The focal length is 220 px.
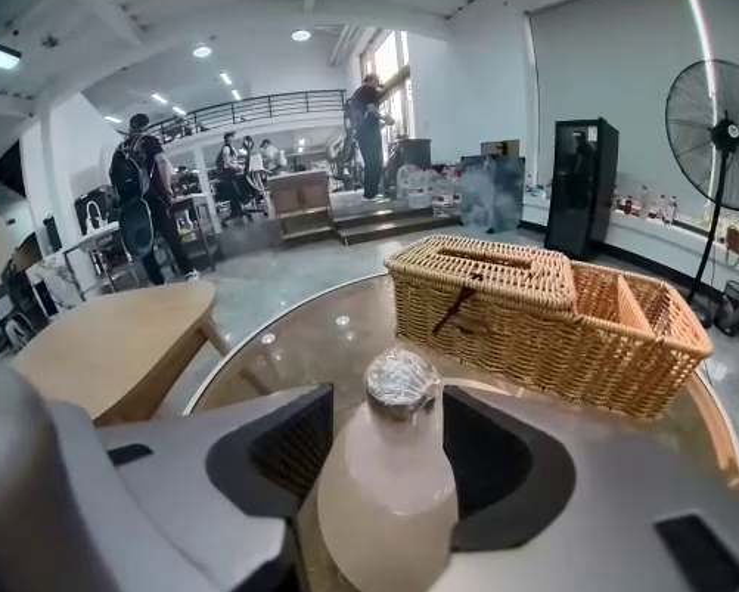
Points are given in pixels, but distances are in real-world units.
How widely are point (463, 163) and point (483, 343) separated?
2789 millimetres

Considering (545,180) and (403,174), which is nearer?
(545,180)

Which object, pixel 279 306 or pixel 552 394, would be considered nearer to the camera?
pixel 552 394

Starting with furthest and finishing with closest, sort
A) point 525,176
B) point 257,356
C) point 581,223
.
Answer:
point 525,176, point 581,223, point 257,356

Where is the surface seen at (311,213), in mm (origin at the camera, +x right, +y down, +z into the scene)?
(-725, -1019, 2635)

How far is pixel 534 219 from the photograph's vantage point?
7.039 ft

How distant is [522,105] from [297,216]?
301.0 cm

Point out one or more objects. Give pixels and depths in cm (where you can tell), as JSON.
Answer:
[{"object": "standing fan", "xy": [726, 117]}, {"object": "wicker basket", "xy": [562, 309], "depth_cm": 14.8}, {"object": "small container", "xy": [387, 502]}]

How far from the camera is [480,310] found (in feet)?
0.639

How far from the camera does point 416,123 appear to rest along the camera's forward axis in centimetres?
365.8

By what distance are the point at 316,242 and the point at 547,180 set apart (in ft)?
9.466

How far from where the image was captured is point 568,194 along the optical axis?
1.272 meters

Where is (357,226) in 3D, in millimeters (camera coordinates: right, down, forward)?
(-147, -830, 2593)

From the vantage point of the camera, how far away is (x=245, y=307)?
1.430 metres

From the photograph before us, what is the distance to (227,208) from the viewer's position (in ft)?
9.312

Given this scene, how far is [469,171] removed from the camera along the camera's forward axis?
2210 mm

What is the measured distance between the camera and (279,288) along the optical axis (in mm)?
1620

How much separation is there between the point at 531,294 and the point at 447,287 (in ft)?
0.249
